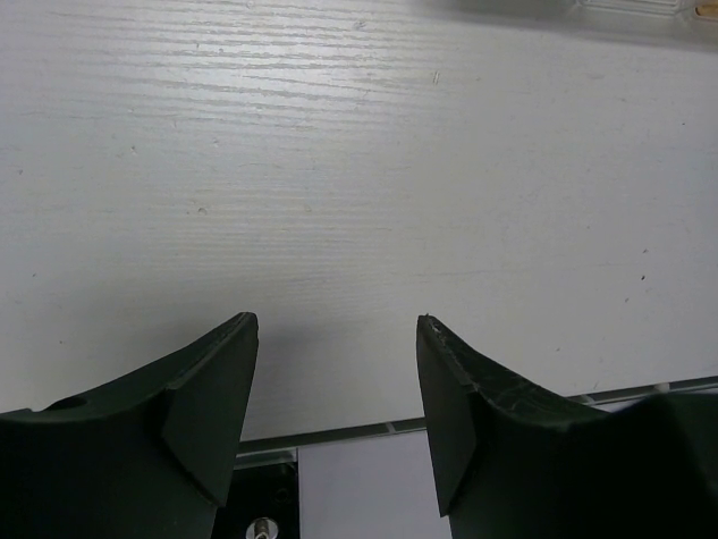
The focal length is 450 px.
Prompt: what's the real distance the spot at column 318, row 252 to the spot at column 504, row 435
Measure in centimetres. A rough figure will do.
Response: My estimate is 19 centimetres.

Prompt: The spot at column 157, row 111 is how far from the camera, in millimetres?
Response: The spot at column 157, row 111 sits about 211 millimetres away.

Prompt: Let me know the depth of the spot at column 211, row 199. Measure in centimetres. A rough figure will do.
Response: Estimated at 22 centimetres.

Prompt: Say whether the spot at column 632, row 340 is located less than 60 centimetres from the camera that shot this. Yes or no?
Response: Yes.

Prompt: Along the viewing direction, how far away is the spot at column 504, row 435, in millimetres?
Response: The depth is 64 millimetres.

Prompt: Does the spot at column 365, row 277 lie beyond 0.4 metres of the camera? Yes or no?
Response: No.

